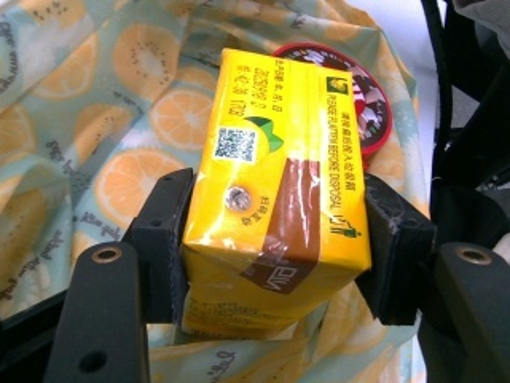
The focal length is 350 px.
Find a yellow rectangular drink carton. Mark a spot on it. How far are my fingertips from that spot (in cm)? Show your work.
Where the fingertips would meet: at (261, 197), depth: about 11.2 cm
Yellow rectangular drink carton: at (276, 192), depth: about 8.3 cm
Forward = object depth - fingertip depth = 8.3 - 11.2 = -2.9 cm
Right of the fingertips: about 0.1 cm
Down from the fingertips: about -0.2 cm
Straight-line distance = sqrt(forward^2 + right^2 + down^2) = sqrt((-2.9)^2 + 0.1^2 + (-0.2)^2) = 2.9 cm
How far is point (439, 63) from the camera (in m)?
0.324
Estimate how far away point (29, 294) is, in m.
0.138
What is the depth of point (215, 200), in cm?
8.0
